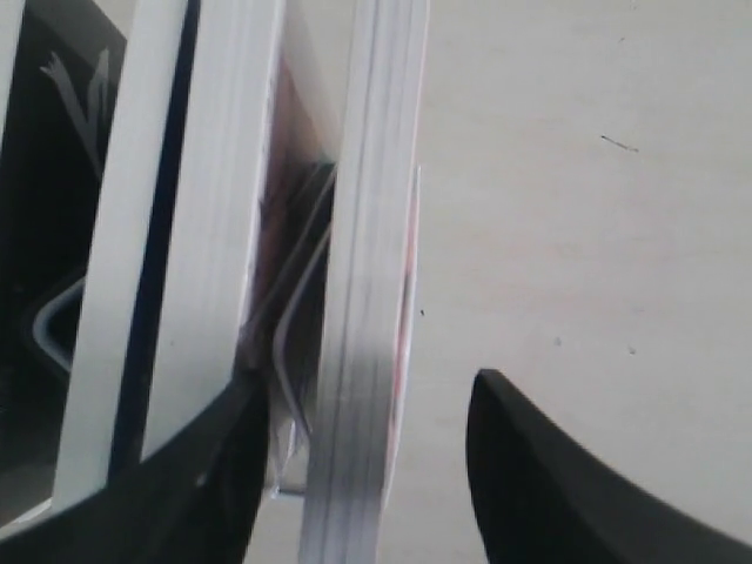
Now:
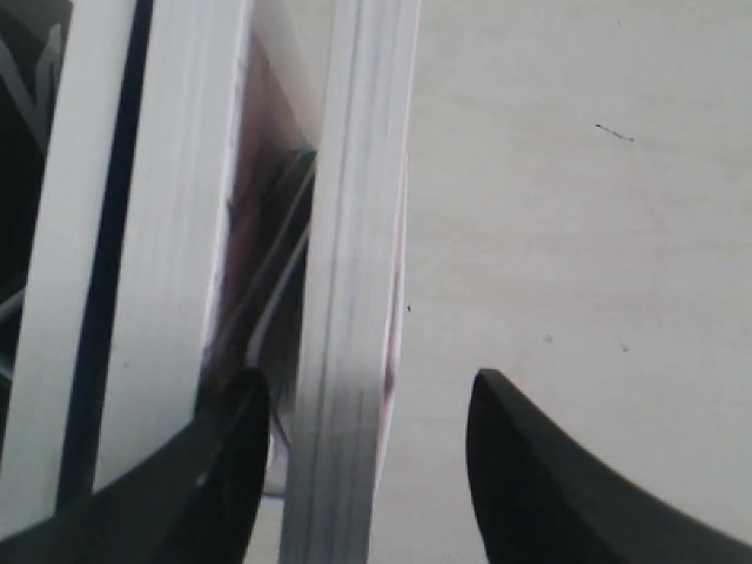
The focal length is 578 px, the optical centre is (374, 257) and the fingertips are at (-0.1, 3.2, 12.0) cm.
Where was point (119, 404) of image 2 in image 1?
[165, 379]
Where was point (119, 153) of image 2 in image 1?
[167, 157]
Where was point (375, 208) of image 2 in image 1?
[388, 205]
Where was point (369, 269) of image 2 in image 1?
[383, 260]
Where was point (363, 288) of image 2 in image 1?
[377, 275]
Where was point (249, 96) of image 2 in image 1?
[277, 112]
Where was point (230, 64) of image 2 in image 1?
[263, 78]
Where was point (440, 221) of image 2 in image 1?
[451, 229]
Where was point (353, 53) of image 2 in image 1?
[369, 69]
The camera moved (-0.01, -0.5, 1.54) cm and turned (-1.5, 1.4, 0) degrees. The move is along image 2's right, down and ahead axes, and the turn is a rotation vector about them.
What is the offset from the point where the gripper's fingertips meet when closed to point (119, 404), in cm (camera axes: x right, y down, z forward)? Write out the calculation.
Same point in image 1: (165, 379)
Lens distortion: small
Without the rotation = (165, 379) rotated by (1.5, -1.4, 0) degrees = (150, 364)
Parallax in y = 364 - 404 = -40 px
Pixels from centre = 364 - 257 = 107 px
Depth = (focal length * move down - pixels from centre * move ahead) / parallax = (578 * (-0.5) - 107 * 1.54) / (-40) = (-289 - 164.78) / (-40) = -453.78 / (-40) = 11.3 cm
Right of the camera = (x - centre x) * depth / focal length = (119 - 374) * 11.3 / 578 = -5.0 cm
Down from the camera = (y - centre y) * depth / focal length = (404 - 257) * 11.3 / 578 = 2.9 cm
From the fingertips = (right, down, depth) - fingertips = (-5.0, 2.9, 11.3) - (-0.1, 3.2, 12.0) = (-4.9, -0.3, -0.7) cm
Between the fingers? maybe
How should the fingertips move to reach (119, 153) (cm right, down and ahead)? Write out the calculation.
Same point in image 1: (167, 157)
Lens distortion: small
Without the rotation = (167, 157) rotated by (1.5, -1.4, 0) degrees = (150, 140)
Parallax in x = 150 - 119 = 31 px
Pixels from centre = 150 - 374 = -224 px
Depth = (focal length * move right - pixels from centre * move ahead) / parallax = (578 * (-0.01) - (-224) * 1.54) / 31 = (-5.78 - (-344.96)) / 31 = 339.18 / 31 = 10.9 cm
Right of the camera = (x - centre x) * depth / focal length = (119 - 374) * 10.9 / 578 = -4.8 cm
Down from the camera = (y - centre y) * depth / focal length = (153 - 257) * 10.9 / 578 = -2.0 cm
From the fingertips = (right, down, depth) - fingertips = (-4.8, -2.0, 10.9) - (-0.1, 3.2, 12.0) = (-4.7, -5.2, -1.1) cm
Between the fingers? no
